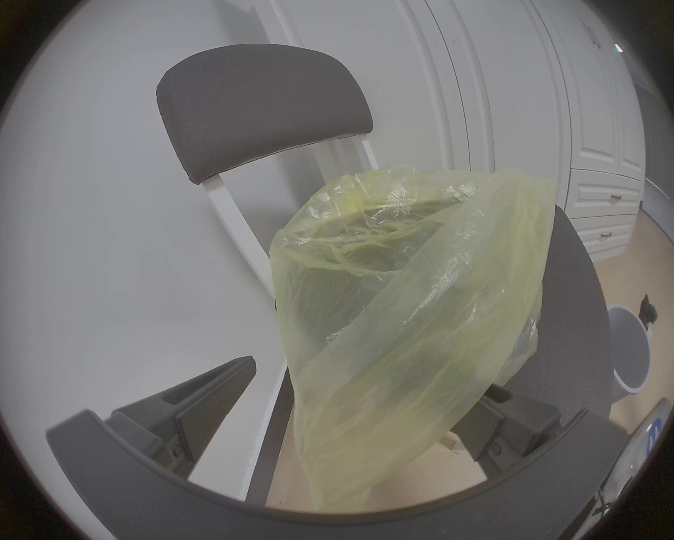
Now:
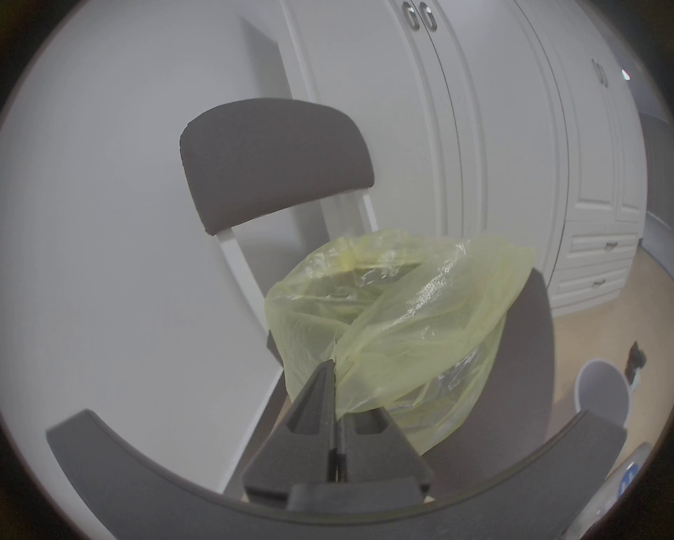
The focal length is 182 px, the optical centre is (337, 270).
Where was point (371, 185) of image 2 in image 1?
[369, 129]
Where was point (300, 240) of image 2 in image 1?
[296, 203]
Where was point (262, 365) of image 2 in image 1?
[271, 338]
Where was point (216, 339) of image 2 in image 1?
[218, 315]
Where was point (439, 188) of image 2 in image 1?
[442, 131]
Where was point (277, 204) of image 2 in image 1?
[270, 143]
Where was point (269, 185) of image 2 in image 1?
[259, 122]
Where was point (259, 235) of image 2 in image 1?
[252, 200]
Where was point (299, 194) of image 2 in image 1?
[294, 132]
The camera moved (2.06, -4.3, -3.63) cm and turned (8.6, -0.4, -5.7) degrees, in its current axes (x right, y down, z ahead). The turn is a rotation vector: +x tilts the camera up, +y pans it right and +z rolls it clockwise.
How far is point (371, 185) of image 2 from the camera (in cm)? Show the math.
Same point in image 1: (369, 129)
Lens distortion: too large to triangulate
Estimated depth ≈ 42.6 cm
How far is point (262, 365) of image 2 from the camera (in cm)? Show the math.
Same point in image 1: (271, 338)
Lens distortion: too large to triangulate
Estimated depth ≈ 51.2 cm
